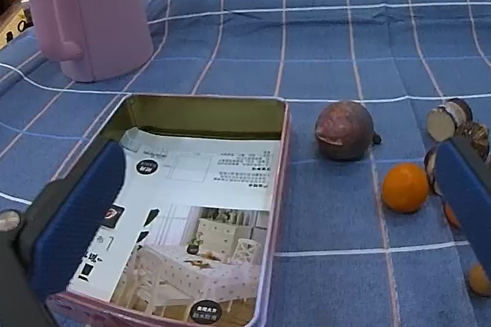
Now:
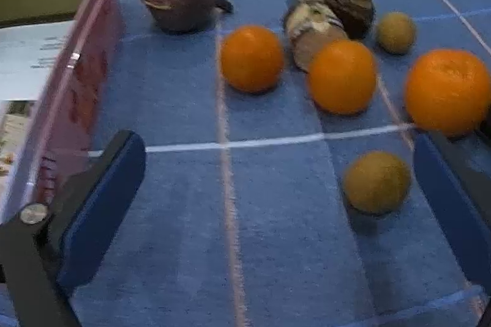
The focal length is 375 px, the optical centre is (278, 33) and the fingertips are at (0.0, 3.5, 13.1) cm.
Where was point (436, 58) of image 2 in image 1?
out of view
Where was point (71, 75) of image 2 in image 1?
[282, 201]
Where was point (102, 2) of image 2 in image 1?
[288, 137]
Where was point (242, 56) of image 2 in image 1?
[402, 188]
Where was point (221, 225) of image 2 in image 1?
[387, 304]
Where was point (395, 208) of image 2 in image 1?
out of view
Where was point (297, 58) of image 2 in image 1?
[435, 187]
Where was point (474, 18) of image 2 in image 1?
out of view
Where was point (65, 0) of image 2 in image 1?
[237, 122]
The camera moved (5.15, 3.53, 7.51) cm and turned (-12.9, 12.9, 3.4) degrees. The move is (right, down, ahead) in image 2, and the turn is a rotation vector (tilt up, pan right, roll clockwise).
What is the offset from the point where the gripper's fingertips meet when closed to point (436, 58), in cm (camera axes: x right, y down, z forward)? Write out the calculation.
Match in image 1: out of view, so can't triangulate
Depth ≈ 17.3 cm
Right of the camera ≈ 7.8 cm
Down from the camera ≈ 1.2 cm
Offset = (right, down, depth) − fingertips = (7.8, 1.2, 17.3) − (0.0, 3.5, 13.1) = (7.8, -2.3, 4.2) cm
Between the fingers? no
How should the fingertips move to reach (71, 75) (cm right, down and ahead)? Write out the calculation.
Match in image 1: (282, 201)
Lens distortion: too large to triangulate
Depth ≈ 15.5 cm
Right of the camera ≈ -9.6 cm
Down from the camera ≈ 1.9 cm
Offset = (right, down, depth) − fingertips = (-9.6, 1.9, 15.5) − (0.0, 3.5, 13.1) = (-9.6, -1.6, 2.4) cm
Between the fingers? no
